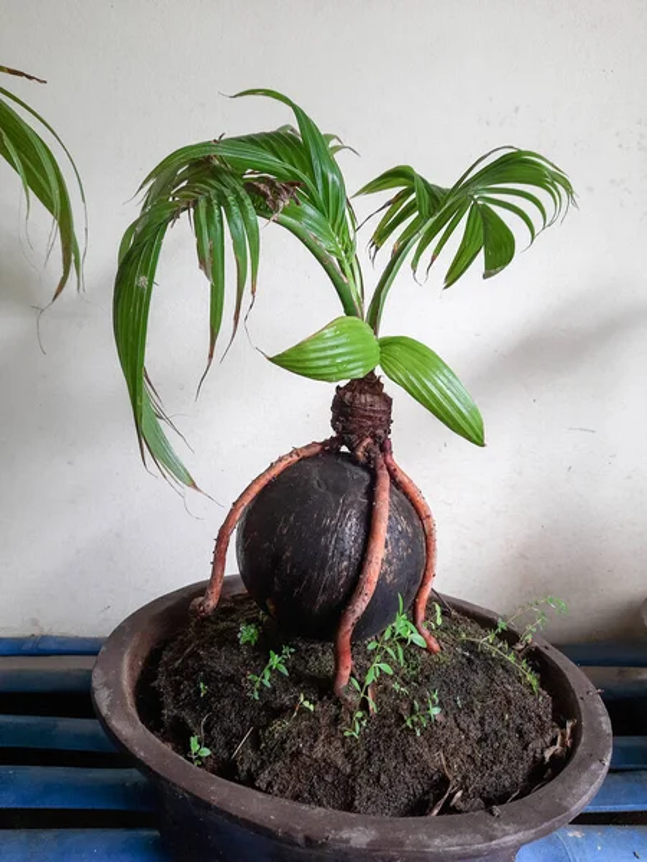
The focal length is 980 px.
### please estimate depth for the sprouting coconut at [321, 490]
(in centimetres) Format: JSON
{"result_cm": 63.1}

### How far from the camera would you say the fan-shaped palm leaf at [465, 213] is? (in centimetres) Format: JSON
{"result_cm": 67.4}

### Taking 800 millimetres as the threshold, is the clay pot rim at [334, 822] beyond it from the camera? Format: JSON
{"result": false}

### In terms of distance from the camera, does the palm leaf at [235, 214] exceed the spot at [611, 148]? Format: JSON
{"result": false}

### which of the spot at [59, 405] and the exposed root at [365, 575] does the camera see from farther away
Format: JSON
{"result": "spot at [59, 405]"}

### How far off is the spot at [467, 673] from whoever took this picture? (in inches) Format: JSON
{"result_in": 26.3}

